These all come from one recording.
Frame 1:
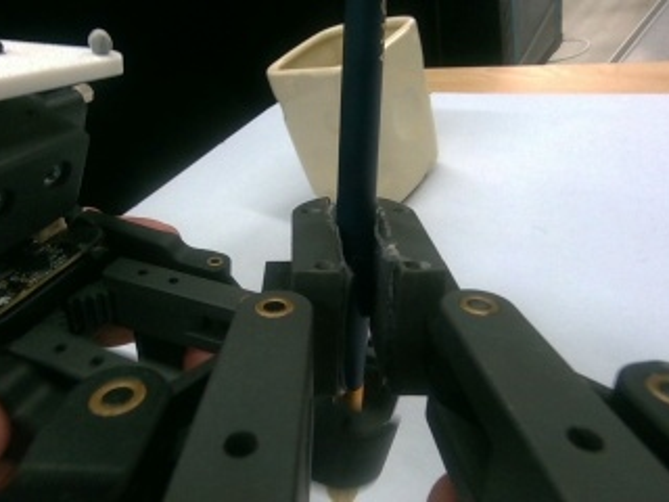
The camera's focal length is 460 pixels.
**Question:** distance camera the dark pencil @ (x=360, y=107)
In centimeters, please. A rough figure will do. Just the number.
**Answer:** 9

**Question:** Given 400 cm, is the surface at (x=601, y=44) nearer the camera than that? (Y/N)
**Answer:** Y

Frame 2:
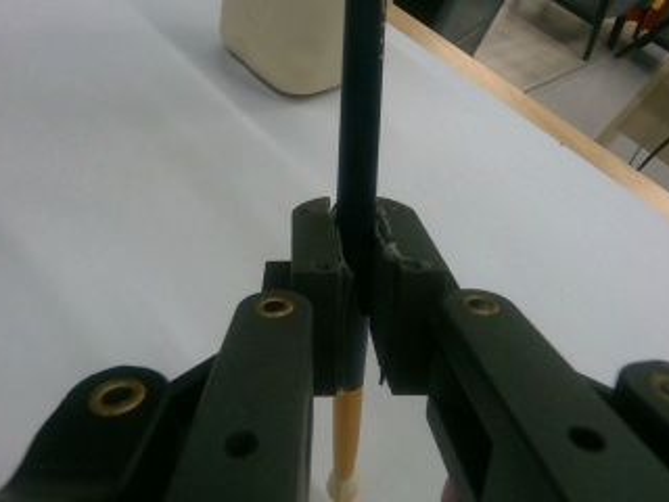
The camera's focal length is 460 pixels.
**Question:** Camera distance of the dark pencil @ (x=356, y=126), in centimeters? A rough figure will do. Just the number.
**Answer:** 9

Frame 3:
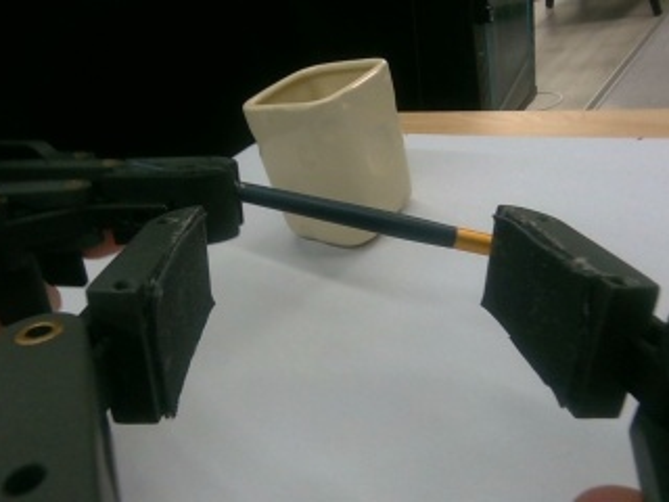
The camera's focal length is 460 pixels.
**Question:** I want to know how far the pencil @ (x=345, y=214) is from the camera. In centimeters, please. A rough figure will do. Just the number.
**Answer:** 15

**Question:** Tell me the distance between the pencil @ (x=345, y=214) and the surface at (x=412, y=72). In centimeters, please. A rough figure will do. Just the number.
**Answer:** 132

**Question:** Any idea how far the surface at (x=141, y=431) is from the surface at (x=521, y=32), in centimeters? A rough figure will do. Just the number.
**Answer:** 197

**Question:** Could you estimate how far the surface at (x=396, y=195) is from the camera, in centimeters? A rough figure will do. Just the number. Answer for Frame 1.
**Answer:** 31

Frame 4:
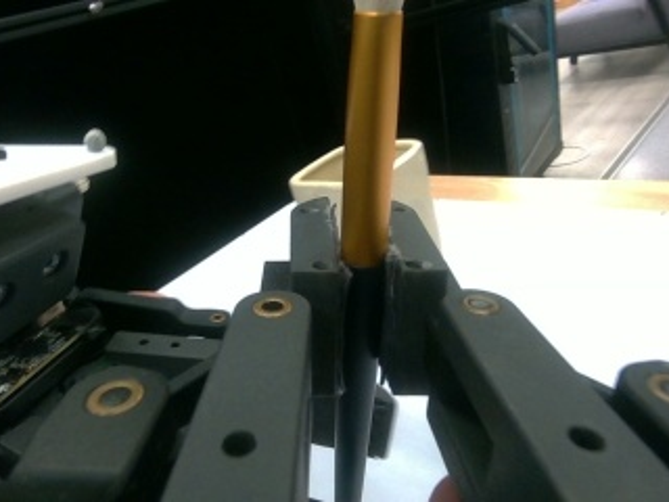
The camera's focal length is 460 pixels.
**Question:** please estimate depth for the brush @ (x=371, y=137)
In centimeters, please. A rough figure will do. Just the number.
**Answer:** 8

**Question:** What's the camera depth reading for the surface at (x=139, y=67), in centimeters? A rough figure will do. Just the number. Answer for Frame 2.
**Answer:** 25

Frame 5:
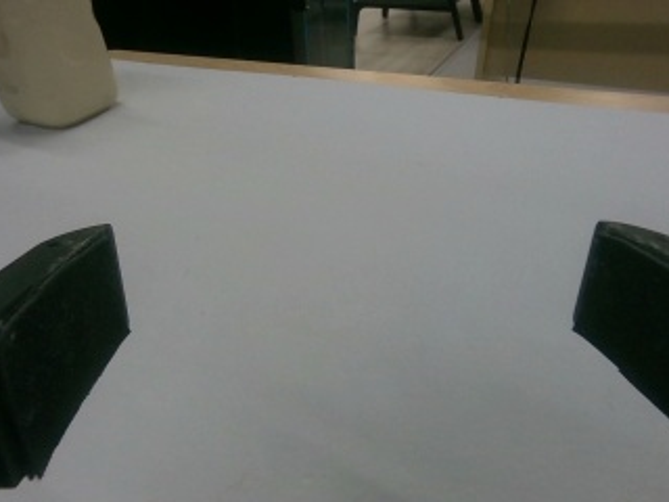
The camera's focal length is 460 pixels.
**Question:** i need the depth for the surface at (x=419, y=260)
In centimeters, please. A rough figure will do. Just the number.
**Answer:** 22

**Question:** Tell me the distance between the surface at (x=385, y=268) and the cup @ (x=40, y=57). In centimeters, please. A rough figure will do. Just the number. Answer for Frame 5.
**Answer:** 32

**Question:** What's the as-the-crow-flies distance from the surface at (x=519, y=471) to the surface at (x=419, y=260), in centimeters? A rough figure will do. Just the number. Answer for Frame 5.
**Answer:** 11

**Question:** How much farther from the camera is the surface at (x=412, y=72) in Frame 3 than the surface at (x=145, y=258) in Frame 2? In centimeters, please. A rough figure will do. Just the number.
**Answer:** 117

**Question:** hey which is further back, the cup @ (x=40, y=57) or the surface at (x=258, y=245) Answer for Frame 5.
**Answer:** cup @ (x=40, y=57)

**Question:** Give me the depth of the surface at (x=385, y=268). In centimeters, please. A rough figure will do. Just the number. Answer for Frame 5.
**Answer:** 22

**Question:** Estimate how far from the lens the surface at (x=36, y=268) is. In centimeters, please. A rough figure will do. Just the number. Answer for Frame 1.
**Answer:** 12

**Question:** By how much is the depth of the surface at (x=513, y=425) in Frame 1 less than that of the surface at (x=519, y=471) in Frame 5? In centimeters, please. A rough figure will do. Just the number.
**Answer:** 9

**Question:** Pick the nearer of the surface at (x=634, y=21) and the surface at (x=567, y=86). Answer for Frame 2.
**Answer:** surface at (x=567, y=86)

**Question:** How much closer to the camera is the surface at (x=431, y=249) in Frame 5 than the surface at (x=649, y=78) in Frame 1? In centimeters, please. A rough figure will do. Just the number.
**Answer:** 16

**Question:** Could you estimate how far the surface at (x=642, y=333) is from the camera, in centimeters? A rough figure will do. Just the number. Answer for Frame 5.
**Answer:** 8

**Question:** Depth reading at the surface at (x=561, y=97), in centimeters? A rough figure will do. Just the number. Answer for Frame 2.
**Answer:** 236

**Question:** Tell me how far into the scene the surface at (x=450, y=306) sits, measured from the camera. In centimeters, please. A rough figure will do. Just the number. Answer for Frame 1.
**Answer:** 8

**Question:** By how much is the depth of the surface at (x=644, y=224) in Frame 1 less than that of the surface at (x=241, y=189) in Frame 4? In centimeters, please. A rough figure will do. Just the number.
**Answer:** 94

